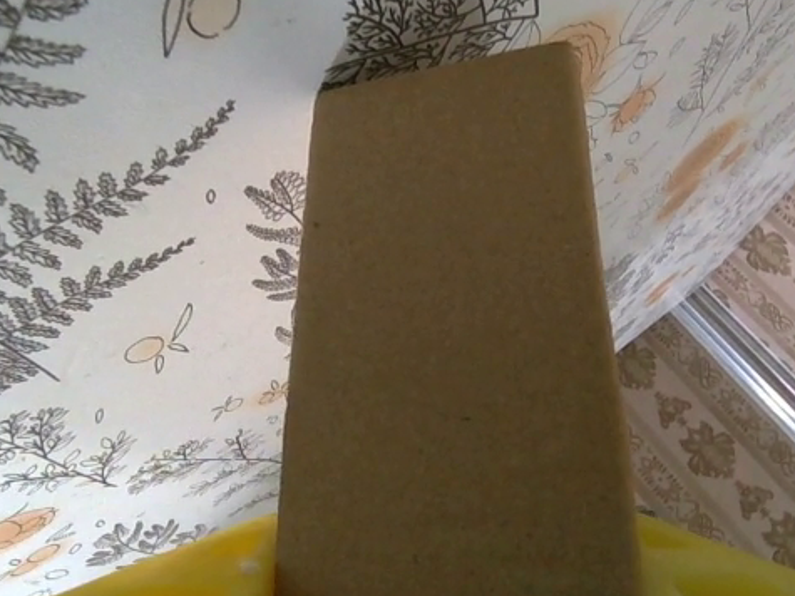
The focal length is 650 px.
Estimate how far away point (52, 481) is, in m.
0.146
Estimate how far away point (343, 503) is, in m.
0.076
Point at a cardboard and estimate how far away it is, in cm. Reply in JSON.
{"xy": [456, 561], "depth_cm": 7.1}
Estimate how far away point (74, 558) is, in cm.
19.1
